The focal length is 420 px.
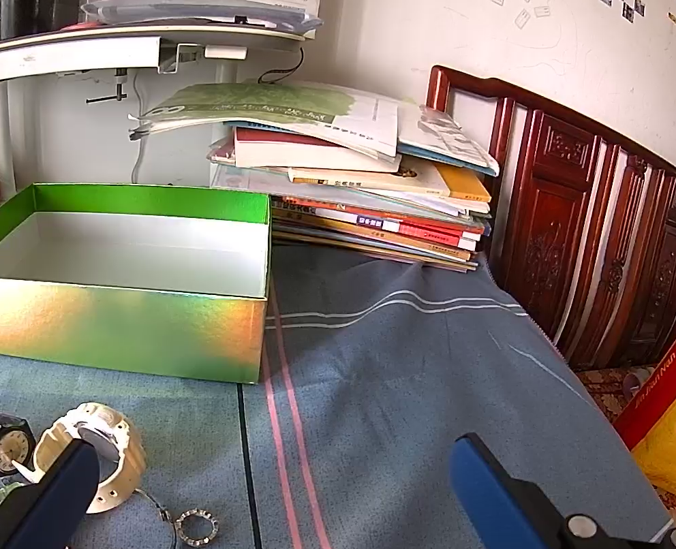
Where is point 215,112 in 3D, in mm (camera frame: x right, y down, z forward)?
(-109, -155, 362)

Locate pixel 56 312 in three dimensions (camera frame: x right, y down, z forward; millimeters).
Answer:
(-184, 22, 230)

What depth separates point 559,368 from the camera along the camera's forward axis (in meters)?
0.38

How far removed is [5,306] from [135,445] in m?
0.15

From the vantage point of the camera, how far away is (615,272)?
88.1cm

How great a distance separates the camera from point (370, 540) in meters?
0.20

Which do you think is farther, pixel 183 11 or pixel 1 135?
pixel 1 135

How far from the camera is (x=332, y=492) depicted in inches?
8.67

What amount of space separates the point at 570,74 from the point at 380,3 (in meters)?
0.41

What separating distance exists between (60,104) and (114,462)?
1.899 feet

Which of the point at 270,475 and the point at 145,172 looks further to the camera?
the point at 145,172

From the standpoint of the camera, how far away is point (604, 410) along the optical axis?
33.63 inches

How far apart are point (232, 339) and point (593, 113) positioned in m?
0.87

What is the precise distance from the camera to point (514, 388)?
0.34 m

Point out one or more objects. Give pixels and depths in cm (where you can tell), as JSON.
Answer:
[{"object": "open green box", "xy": [105, 321], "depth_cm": 23.9}, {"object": "white watch", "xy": [102, 447]}, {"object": "small ring", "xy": [199, 526]}]

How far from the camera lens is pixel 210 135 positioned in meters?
0.61

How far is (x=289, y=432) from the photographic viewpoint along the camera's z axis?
24.9 centimetres

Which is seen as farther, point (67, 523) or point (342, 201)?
point (342, 201)
